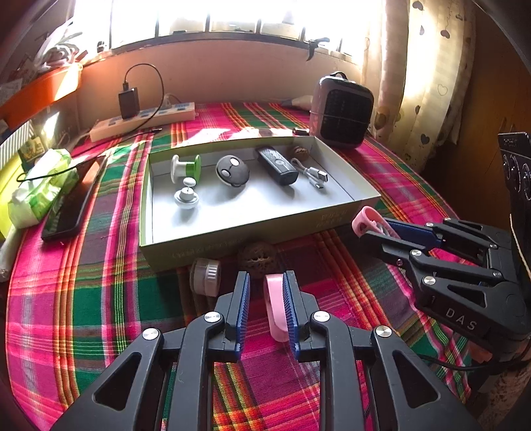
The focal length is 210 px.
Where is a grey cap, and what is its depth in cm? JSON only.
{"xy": [206, 277], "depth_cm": 13.1}
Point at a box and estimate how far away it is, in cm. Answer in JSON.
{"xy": [259, 228], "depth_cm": 15.9}
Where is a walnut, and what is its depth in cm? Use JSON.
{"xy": [257, 259], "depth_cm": 14.9}
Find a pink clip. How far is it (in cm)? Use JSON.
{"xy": [275, 308], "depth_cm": 12.3}
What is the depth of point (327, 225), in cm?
20.1
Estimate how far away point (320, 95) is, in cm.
28.7
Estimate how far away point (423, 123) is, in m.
0.599
